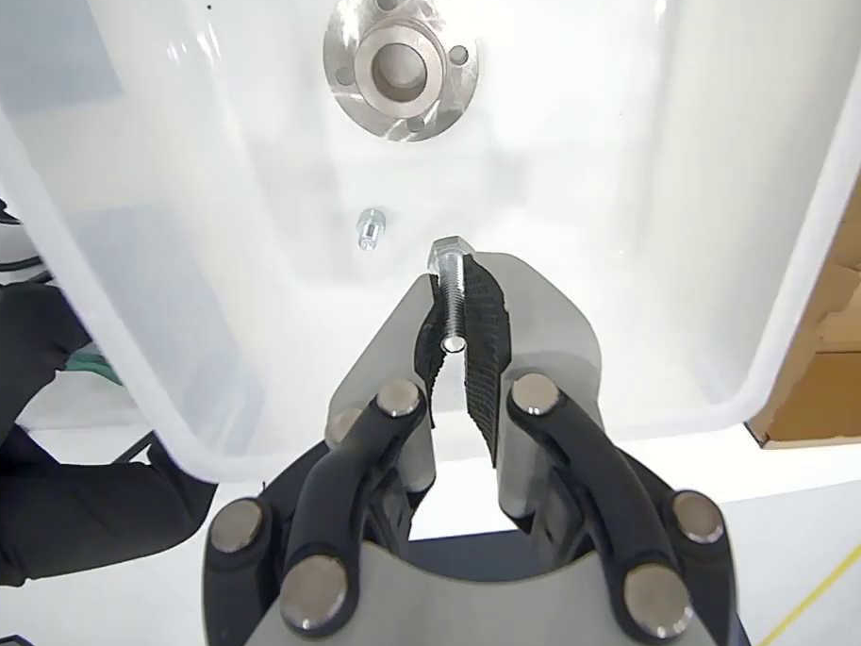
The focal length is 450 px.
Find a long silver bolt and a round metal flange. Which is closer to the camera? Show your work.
Long silver bolt: pixel (369, 228), depth: about 19.8 cm
Round metal flange: pixel (406, 13), depth: about 15.5 cm
Depths: 15.5 < 19.8
Answer: round metal flange
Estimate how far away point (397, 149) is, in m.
0.188
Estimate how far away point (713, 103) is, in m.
0.187
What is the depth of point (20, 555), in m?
0.697
